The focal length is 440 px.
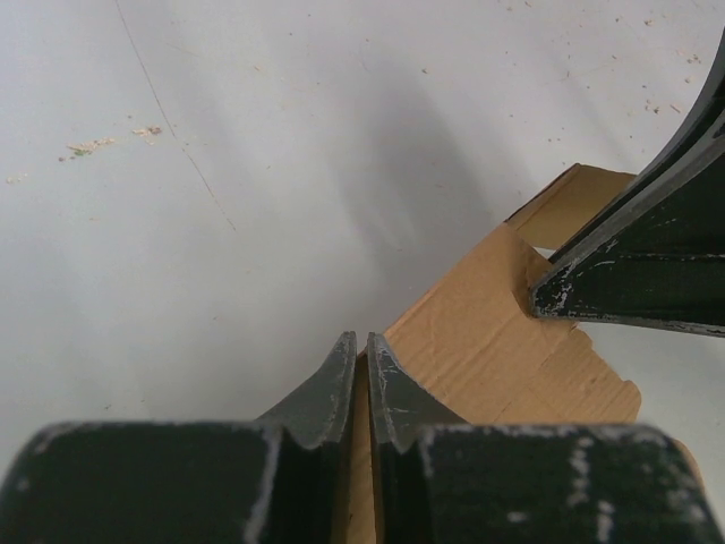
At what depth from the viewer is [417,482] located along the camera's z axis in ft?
0.116

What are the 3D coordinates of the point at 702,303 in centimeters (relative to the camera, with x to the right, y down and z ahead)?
(9.9, 0.6, 13.0)

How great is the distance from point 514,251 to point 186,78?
238 millimetres

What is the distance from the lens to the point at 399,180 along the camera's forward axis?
0.279 m

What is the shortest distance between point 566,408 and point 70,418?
0.804 feet

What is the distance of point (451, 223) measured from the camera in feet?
0.898

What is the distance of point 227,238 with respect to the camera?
0.813ft

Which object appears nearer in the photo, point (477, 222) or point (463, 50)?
point (477, 222)

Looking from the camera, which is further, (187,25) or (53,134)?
(187,25)

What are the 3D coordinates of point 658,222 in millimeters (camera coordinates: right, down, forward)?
(87, -18, 131)

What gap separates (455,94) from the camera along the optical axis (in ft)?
1.030

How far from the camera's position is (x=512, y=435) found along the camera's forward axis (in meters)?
0.035

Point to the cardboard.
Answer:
(487,341)

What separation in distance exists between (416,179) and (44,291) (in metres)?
0.214

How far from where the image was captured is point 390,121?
0.295 m

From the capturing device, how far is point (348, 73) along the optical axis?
306 millimetres

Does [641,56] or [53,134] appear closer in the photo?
[53,134]

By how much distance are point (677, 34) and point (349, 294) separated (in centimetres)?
38.6
